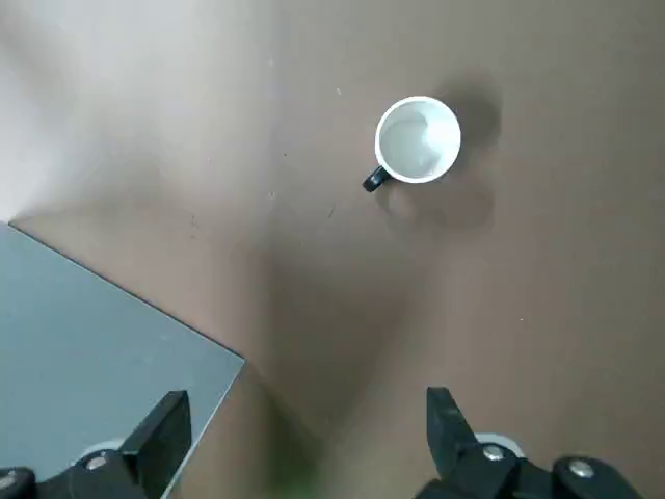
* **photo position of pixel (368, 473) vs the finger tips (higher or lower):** Lower
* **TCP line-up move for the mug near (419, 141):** Right by 4.7 inches, up by 6.1 inches
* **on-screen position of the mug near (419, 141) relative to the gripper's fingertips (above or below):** Above
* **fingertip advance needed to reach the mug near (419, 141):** 15.5 inches
